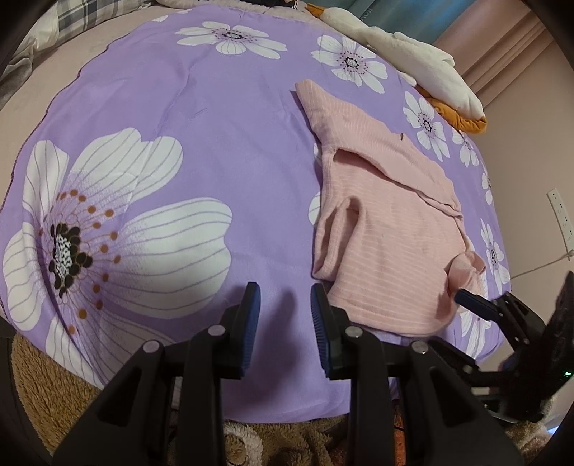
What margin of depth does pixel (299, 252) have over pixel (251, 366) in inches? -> 1.9
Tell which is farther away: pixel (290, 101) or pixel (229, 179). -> pixel (290, 101)
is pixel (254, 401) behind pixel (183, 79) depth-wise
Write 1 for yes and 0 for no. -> 0
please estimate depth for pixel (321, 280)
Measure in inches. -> 6.5
